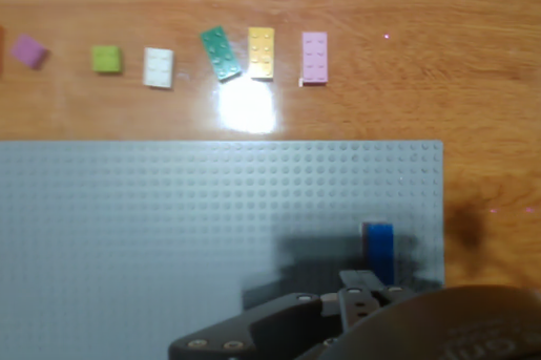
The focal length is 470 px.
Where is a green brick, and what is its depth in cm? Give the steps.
Location: (214, 40)
Opposite edges: (210, 29), (230, 76)
Apparent span = √((230 − 210)² + (76 − 29)²) = 51 px
Real span ≈ 3.3 cm
Distance = focal length × real span / apparent span = 470 × 3.3 / 51 = 30.4 cm
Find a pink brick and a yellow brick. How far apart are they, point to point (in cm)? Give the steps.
Pink brick: pixel (315, 55), depth ≈ 31.1 cm
Yellow brick: pixel (262, 35), depth ≈ 30.9 cm
Offset across the image ≈ 3.7 cm
Depth offset = 31.1 − 30.9 = 0.2 cm
Straight-line distance = √(offset across the image² + depth offset²) = √(3.7² + 0.2²) = 3.7 cm
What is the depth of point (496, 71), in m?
0.33
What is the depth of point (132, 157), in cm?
31.8
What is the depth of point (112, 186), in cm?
31.8
